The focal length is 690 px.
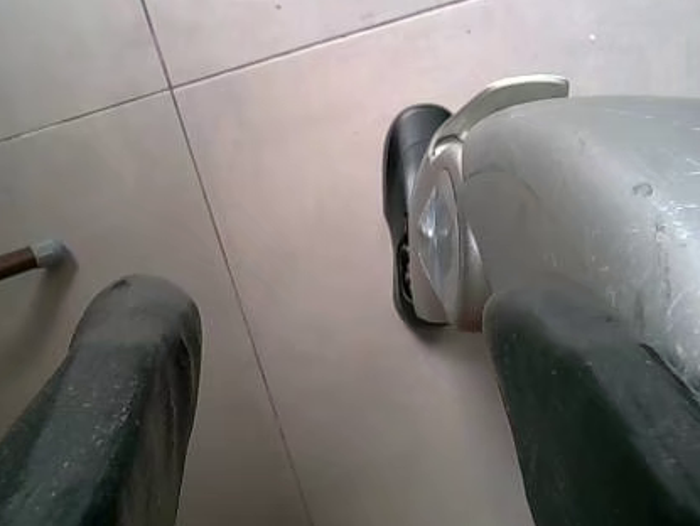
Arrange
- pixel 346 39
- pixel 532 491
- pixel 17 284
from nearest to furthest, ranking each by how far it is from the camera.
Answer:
pixel 532 491 < pixel 346 39 < pixel 17 284

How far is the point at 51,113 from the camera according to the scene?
2.018ft

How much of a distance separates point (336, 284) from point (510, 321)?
558mm

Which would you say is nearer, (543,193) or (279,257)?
(543,193)

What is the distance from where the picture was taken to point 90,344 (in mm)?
72

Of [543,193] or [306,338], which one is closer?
[543,193]

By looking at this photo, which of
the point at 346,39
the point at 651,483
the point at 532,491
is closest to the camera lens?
the point at 651,483

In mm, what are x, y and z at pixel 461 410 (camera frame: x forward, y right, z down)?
(674, 107, 144)

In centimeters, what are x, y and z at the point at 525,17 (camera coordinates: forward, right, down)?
(58.0, 14.3, -20.0)

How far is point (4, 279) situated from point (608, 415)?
636 mm

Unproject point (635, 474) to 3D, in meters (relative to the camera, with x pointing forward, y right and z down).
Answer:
(0.063, 0.025, 0.019)

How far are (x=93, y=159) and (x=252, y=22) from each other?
0.630 feet

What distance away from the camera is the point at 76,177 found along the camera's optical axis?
63.0cm

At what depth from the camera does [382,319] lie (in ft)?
2.152

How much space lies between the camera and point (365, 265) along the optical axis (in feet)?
2.108

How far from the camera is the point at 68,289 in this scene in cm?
65.6

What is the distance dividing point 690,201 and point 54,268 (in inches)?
24.67

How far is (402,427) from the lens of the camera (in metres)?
0.682

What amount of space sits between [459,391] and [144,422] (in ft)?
2.056

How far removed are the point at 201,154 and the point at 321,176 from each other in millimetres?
111

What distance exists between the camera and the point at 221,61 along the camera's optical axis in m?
0.599

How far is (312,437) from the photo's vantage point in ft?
2.262

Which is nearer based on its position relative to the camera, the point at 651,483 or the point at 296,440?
the point at 651,483
